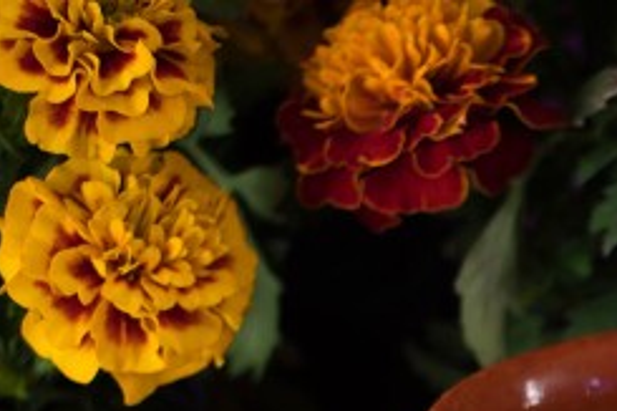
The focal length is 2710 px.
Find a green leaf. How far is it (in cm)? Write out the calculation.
Position in the image: (489, 281)
Endpoints: (477, 359), (517, 182)
Size in the image = √((517 − 477)² + (359 − 182)²) = 181 px
Physical size ≈ 3.4 cm
Depth = focal length × physical size ÷ size in the image = 2710 × 3.4 ÷ 181 = 50.9 cm
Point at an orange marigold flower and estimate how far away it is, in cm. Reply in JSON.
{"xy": [127, 268], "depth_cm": 43.5}
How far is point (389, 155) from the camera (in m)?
0.463
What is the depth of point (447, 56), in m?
0.463
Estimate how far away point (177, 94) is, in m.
0.438
